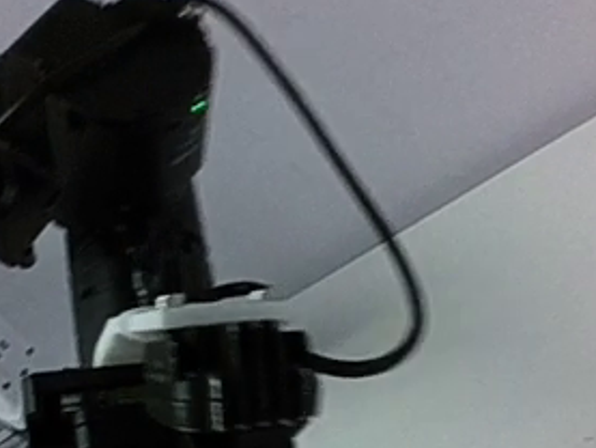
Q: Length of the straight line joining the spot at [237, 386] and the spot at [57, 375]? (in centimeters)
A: roughly 9.0 cm
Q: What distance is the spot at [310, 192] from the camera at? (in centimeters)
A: roughly 75.9 cm
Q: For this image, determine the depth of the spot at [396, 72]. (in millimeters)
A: roughly 710 mm
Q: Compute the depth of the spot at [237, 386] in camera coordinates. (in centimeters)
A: roughly 16.4 cm
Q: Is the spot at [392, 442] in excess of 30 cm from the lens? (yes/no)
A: yes
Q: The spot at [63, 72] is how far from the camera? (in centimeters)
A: roughly 24.0 cm
